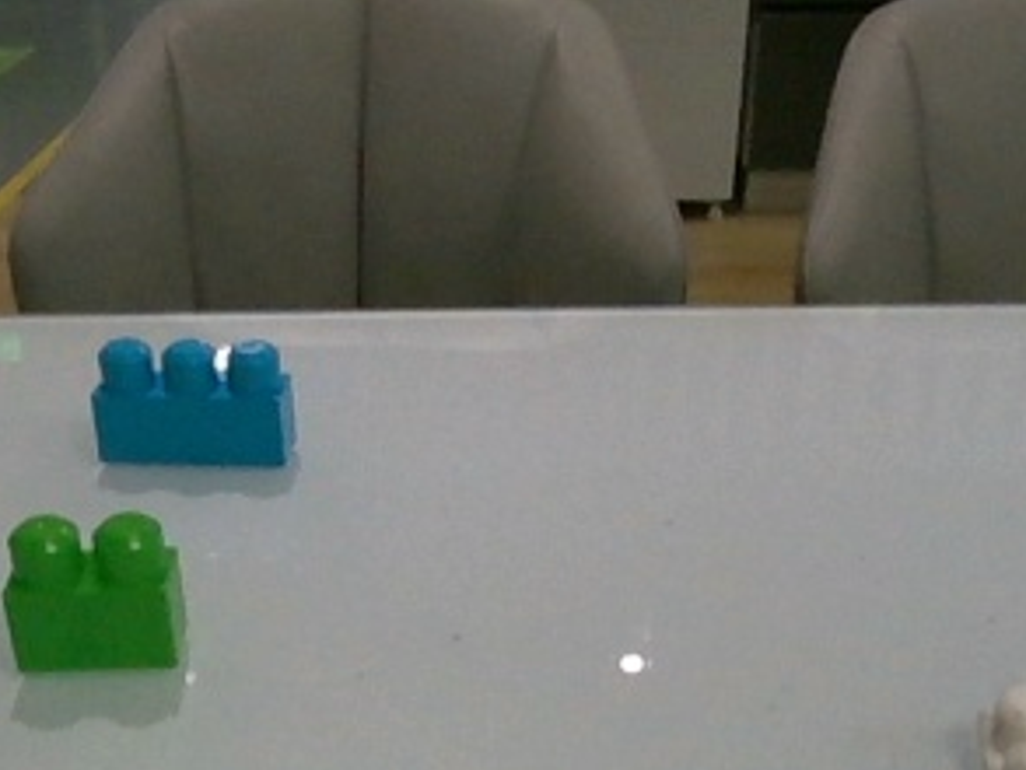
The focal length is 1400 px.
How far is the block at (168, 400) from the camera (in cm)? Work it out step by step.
Physical size ≈ 9.9 cm
Edge pixels: (92, 399), (292, 404)
Size in the image = sqrt((292 - 92)^2 + (404 - 399)^2) = 200 px
Depth = focal length * physical size / size in the image = 1400 * 9.9 / 200 = 69.3 cm
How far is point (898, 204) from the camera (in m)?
1.000
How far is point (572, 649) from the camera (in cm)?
56.8
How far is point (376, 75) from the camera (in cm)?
104.9
